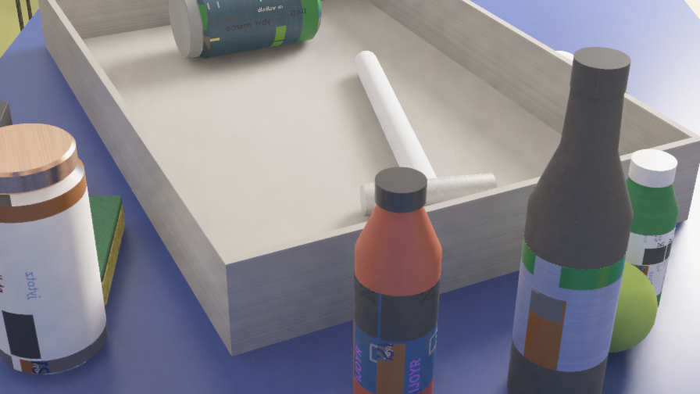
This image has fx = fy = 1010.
Query: Could you estimate how far the spot at (172, 48) is from the camera?
1. 1126 millimetres
2. 2557 millimetres
3. 1697 millimetres
4. 3853 millimetres
Result: 1
Query: please estimate depth for the spot at (345, 280)
1. 692 millimetres
2. 1390 millimetres
3. 981 millimetres
Result: 1
Query: Estimate the camera's range to the hammer seen at (408, 141).
1. 1357 millimetres
2. 376 millimetres
3. 577 millimetres
4. 885 millimetres
Result: 4
